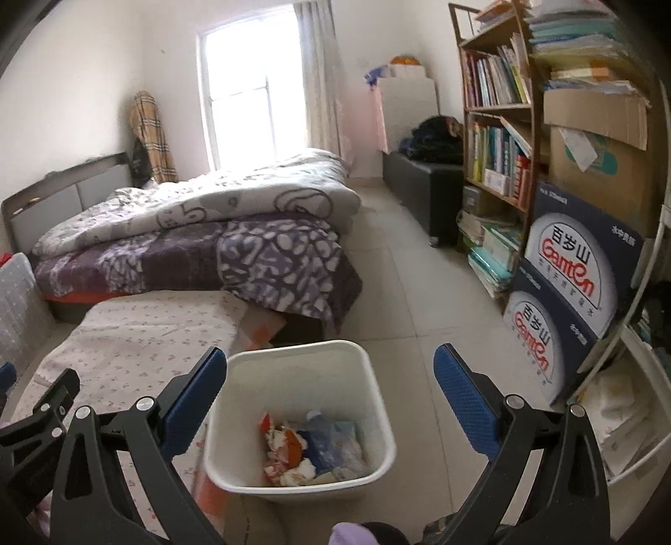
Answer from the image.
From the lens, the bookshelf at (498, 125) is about 0.70 metres away.
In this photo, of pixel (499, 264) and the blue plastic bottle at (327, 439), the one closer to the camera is the blue plastic bottle at (327, 439).
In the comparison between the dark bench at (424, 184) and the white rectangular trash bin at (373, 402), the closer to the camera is the white rectangular trash bin.
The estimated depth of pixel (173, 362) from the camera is 0.36 metres.
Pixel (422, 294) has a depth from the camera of 0.91 metres.
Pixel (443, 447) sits 0.43 metres from the camera.
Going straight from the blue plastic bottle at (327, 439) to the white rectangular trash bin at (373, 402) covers 0.19 metres.
